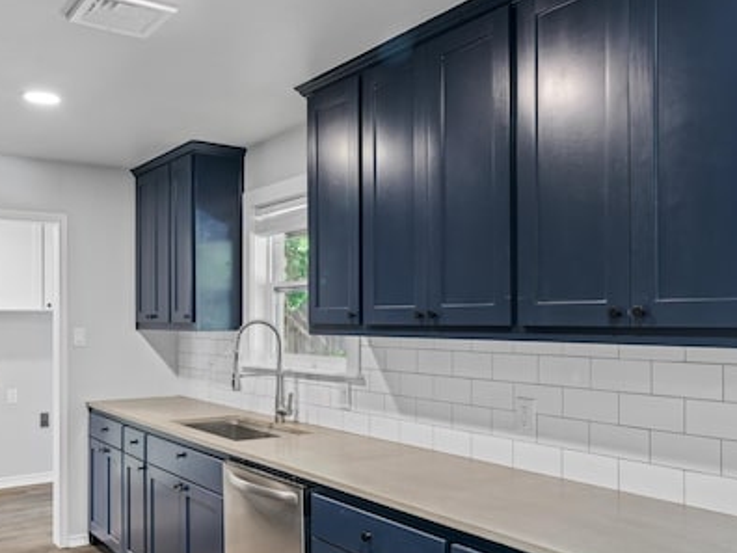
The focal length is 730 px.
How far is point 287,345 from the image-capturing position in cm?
392

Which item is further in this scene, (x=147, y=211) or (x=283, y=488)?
(x=147, y=211)

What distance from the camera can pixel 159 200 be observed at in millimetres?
4467

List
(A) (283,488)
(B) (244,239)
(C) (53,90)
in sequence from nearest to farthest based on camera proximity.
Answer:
(A) (283,488), (C) (53,90), (B) (244,239)

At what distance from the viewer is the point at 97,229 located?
4.63 metres

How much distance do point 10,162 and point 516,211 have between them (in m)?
3.39

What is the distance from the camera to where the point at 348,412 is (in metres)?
3.35

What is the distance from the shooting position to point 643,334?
188 cm

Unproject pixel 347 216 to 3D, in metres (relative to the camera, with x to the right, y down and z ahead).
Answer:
(-0.09, -0.23, 2.88)

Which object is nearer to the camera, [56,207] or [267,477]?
[267,477]

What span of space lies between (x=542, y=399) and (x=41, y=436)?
4810 mm

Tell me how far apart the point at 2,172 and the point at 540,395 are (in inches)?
136

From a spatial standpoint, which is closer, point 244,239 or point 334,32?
point 334,32

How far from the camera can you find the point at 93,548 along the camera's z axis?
4.37 metres

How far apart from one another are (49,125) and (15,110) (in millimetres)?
276

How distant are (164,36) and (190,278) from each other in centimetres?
176

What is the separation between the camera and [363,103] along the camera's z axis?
112 inches

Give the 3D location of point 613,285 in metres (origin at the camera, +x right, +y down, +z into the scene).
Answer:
(0.62, 0.03, 1.95)

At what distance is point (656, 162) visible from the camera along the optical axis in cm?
187

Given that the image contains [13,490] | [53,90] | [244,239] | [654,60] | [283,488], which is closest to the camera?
[654,60]

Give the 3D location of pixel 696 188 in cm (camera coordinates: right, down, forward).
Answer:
(76, -20, 178)

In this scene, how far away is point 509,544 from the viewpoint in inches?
68.9

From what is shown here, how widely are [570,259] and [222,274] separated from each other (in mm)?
2515
